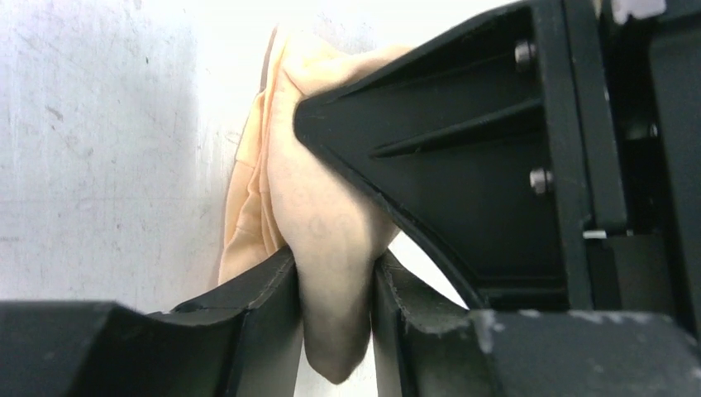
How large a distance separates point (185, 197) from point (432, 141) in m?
0.082

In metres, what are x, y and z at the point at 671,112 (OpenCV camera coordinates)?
(0.055, -0.015, 0.061)

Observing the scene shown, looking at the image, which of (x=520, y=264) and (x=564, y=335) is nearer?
(x=564, y=335)

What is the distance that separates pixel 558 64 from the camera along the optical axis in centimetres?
7.0

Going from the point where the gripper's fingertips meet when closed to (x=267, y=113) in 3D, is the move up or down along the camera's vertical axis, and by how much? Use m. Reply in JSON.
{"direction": "up", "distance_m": 0.049}

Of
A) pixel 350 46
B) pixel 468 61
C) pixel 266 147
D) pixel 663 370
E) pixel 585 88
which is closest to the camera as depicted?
pixel 663 370

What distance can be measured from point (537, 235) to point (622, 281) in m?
0.018

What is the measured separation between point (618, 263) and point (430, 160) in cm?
4.7

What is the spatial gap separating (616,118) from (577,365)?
0.200 feet

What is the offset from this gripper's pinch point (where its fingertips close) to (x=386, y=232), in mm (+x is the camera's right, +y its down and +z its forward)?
(17, -7, -34)

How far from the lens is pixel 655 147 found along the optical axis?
0.225 feet

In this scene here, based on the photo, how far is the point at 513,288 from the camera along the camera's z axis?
78 mm

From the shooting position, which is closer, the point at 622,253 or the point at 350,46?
the point at 622,253

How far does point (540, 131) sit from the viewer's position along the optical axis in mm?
82

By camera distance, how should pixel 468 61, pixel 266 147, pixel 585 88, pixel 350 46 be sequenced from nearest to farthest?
pixel 585 88 → pixel 468 61 → pixel 266 147 → pixel 350 46

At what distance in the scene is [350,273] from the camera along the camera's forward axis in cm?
11.2

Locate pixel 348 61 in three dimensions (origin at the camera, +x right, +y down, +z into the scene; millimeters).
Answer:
(0, -46, 116)

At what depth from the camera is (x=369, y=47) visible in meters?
0.166

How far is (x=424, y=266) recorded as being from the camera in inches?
8.47

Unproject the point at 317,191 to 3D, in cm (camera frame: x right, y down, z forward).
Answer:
(-1.0, -0.4, 11.3)

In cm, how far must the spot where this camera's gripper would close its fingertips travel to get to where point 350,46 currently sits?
8.7

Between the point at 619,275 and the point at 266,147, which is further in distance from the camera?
the point at 266,147

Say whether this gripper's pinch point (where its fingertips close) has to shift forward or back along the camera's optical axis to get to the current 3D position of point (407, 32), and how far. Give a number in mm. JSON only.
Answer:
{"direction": "forward", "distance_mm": 32}

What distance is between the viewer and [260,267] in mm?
104

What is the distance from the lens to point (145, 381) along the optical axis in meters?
0.039

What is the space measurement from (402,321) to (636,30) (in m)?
0.065

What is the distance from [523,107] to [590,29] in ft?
0.058
